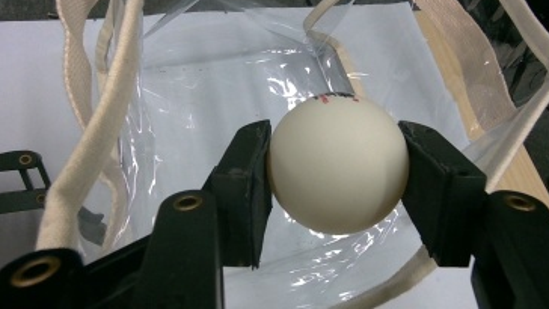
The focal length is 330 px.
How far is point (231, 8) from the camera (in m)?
0.357
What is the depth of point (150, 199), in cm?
27.2
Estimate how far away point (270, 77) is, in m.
0.344
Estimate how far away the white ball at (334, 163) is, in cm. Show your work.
True size ≈ 3.6 cm
Edges: (269, 163), (407, 163)
Apparent size = 407 - 269 = 138 px
Distance from the camera = focal length * true size / apparent size = 330 * 3.6 / 138 = 8.6 cm
